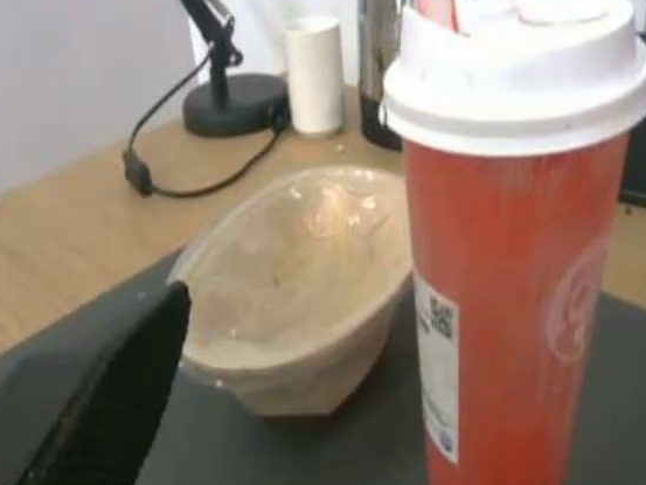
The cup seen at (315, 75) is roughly 67 mm across.
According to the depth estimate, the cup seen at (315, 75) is 674 mm from the camera.
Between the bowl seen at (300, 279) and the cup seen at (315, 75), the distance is 312 mm.
